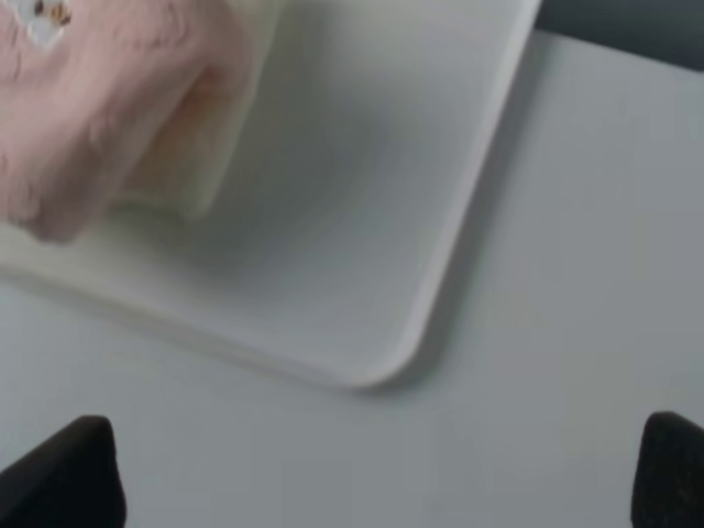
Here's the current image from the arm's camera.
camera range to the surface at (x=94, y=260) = 32cm
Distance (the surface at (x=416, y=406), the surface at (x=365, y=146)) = 13cm
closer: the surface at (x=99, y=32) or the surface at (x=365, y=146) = The surface at (x=99, y=32)
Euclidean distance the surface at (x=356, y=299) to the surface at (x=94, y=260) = 13cm
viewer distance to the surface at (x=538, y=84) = 35cm
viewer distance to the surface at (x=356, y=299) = 32cm
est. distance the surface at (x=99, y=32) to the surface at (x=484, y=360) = 22cm
